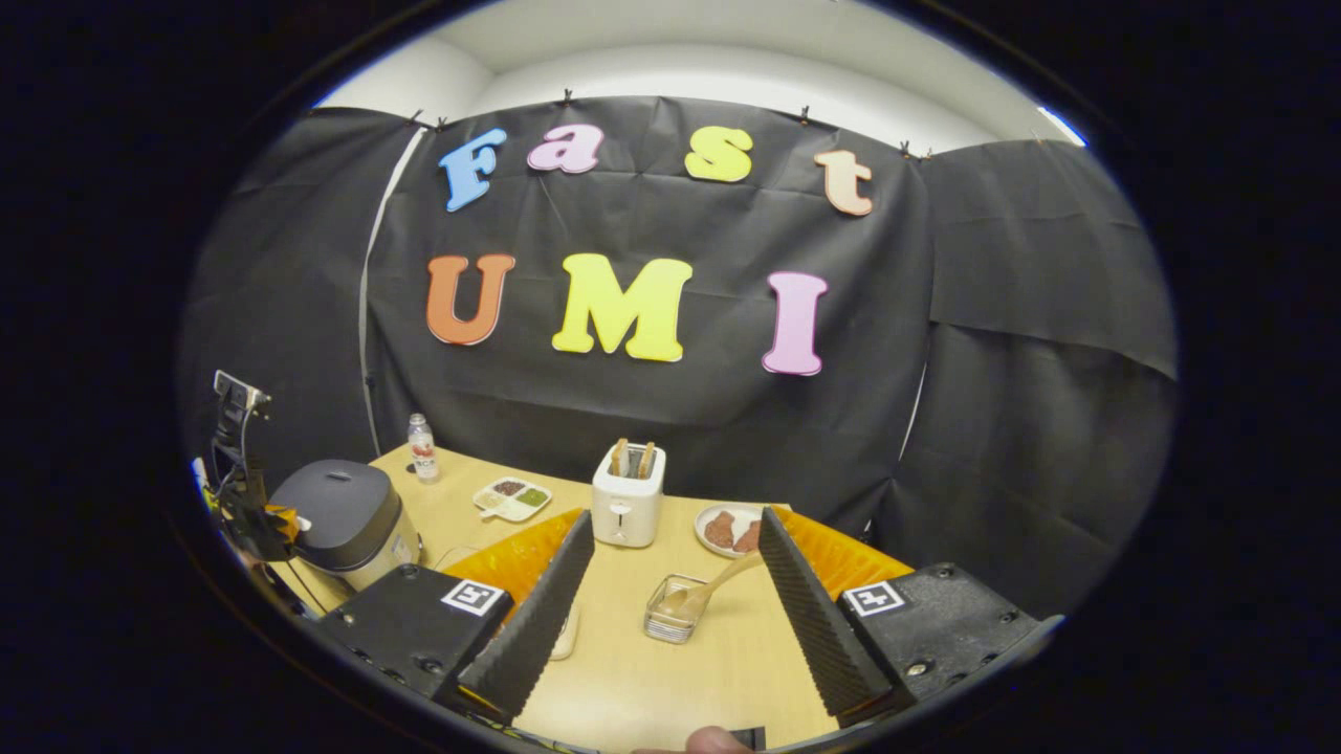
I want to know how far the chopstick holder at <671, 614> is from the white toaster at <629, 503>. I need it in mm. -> Roughly 250 mm.
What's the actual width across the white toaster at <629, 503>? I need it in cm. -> Roughly 12.0 cm.
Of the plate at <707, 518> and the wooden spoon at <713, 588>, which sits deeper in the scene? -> The plate.
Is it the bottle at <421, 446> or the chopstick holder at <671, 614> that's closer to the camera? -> The chopstick holder.
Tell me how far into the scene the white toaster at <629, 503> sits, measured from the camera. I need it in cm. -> Roughly 56.3 cm.
